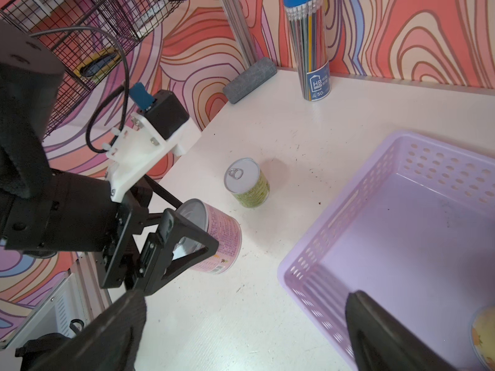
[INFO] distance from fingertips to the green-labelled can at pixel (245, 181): 0.300 meters
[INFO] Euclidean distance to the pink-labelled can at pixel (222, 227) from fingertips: 0.153 meters
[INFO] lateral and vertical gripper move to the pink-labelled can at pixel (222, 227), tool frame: 0.032 meters left and 0.063 meters down
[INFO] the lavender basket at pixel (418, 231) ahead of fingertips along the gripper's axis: 0.176 meters
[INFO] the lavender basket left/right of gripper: Right
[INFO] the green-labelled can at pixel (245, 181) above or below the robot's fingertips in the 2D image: Above
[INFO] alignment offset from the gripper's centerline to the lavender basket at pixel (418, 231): 0.239 meters right and 0.099 meters down
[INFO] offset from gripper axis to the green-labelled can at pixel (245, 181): 0.009 meters left and 0.081 meters down
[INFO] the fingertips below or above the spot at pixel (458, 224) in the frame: Below
